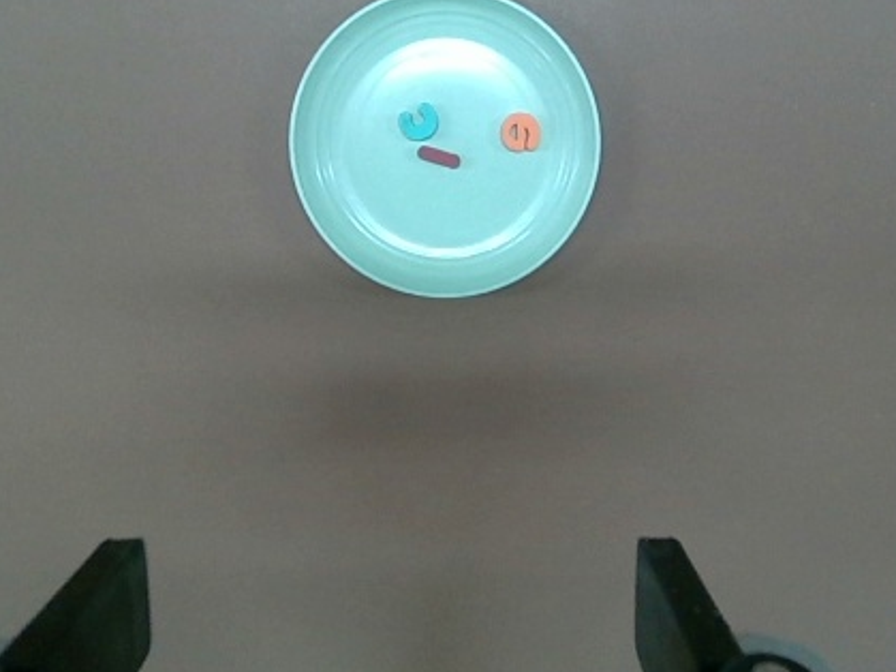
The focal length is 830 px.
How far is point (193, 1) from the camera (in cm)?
54.1
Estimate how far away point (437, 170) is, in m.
0.552
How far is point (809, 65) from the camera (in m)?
0.537
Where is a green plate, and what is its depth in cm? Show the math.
Location: (375, 195)
Edge pixels: (289, 142), (601, 142)
Size in pixels = 601 - 289 = 312 px
Actual size ≈ 19.9 cm
Distance = focal length × actual size / size in pixels = 830 × 19.9 / 312 = 52.9 cm
